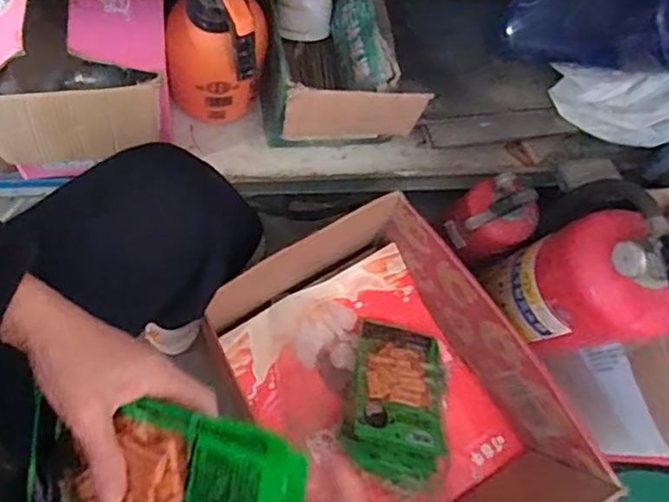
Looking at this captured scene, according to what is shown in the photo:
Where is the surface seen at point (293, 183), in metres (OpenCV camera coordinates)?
(-0.062, -0.097, 0.853)

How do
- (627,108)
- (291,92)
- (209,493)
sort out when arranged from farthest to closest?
(627,108), (291,92), (209,493)

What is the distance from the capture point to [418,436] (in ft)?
2.644

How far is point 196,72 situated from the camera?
0.710 m

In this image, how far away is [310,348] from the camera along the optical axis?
88.1cm

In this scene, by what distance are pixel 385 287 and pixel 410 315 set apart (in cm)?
5.0

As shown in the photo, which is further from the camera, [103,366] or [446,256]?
[446,256]

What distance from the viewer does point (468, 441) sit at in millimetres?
897

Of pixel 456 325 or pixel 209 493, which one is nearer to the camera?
pixel 209 493

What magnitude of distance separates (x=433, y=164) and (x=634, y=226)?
0.890 feet

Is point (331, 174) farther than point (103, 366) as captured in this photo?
Yes

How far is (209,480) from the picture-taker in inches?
13.09

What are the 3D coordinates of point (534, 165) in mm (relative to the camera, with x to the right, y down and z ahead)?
(264, -127, 920)

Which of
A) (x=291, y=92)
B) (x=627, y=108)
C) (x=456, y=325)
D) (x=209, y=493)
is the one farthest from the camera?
(x=456, y=325)

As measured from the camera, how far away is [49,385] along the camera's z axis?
0.330 metres

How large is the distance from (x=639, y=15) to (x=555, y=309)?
345 mm

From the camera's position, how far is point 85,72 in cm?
68.4

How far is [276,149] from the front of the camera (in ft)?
2.791

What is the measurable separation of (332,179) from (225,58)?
0.778 feet

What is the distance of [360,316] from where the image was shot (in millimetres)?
906

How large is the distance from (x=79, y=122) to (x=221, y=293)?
10.56 inches

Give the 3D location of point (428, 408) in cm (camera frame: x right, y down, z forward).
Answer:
(10.2, 18.7, 83.5)

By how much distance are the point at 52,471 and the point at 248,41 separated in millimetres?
472
